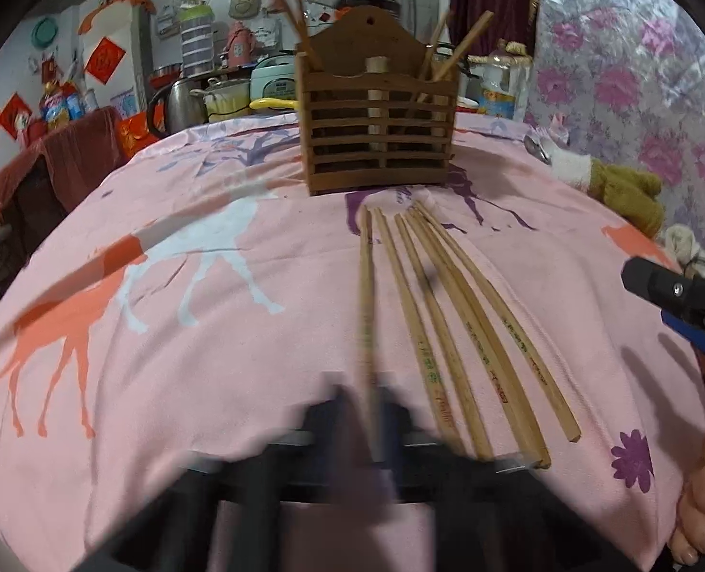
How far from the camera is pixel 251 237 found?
212 mm

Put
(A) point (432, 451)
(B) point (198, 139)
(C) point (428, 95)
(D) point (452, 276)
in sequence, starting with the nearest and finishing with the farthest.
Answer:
1. (A) point (432, 451)
2. (D) point (452, 276)
3. (C) point (428, 95)
4. (B) point (198, 139)

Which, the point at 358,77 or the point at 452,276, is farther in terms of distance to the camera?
the point at 358,77

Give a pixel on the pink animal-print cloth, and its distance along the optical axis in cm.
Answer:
(213,341), 14.1 cm

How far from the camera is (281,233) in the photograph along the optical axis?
215mm

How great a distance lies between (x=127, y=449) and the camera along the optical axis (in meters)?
0.091

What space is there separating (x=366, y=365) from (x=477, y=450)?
64mm

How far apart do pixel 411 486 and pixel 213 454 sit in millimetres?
83

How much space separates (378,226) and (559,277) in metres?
0.145

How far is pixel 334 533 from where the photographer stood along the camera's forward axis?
77 millimetres

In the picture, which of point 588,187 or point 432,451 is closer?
point 432,451

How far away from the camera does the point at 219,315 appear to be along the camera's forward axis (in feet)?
0.509

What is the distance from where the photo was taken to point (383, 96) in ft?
0.711

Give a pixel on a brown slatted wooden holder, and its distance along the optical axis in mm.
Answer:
[378,130], 240 mm

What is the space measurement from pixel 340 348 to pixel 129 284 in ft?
0.556

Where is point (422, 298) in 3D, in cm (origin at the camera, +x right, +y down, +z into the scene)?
(4.0, 0.7, 16.6)

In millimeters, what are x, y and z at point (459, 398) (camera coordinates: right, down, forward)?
(48, 50, 118)

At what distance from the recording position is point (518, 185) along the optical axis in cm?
30.7

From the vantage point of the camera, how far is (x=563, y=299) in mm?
162
